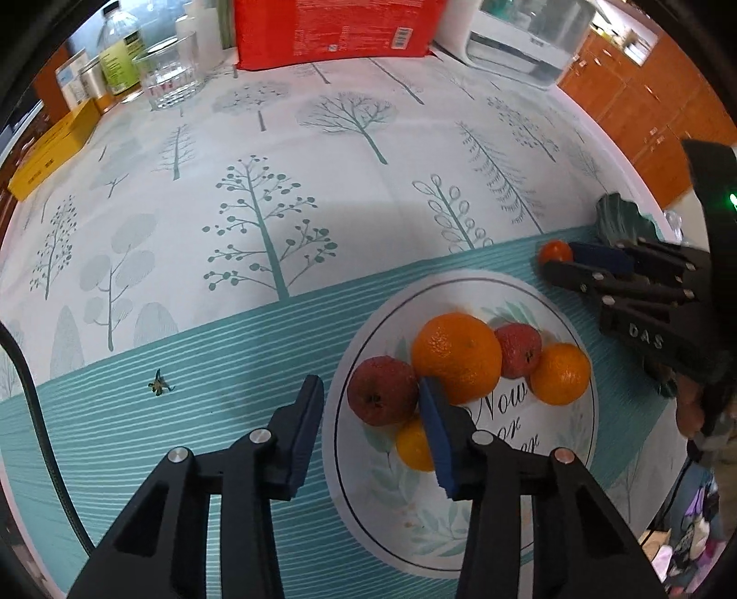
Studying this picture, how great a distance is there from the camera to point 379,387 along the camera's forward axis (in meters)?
0.118

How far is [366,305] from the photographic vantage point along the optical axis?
15.9cm

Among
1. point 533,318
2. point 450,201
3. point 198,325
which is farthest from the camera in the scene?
point 450,201

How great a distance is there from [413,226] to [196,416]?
17.6 cm

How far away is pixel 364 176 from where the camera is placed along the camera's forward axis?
0.625 feet

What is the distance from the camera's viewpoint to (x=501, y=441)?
0.073 metres

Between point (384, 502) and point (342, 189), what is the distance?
0.197 meters

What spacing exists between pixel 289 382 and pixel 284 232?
0.091 m

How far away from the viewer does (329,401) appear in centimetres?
14.0

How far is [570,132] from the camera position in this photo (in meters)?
0.294

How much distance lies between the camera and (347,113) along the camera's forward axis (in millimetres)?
216

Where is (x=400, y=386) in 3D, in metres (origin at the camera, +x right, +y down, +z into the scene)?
(0.015, 0.032, 0.119)

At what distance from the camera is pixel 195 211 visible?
16.5 cm

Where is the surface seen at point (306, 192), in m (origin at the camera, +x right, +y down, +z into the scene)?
(-0.042, -0.082, 0.180)

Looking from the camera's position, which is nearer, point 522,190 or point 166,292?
point 166,292

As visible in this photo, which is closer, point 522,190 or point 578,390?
point 578,390

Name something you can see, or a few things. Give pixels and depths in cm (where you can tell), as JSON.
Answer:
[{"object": "yellow fruit", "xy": [412, 444], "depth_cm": 11.5}, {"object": "small dark stem scrap", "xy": [159, 384], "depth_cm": 12.8}, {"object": "small red tomato", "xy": [554, 253], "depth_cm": 16.8}, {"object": "white plate", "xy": [503, 465], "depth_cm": 6.3}, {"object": "dark green leaf-shaped dish", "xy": [617, 221]}]

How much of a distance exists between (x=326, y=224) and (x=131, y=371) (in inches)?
6.19
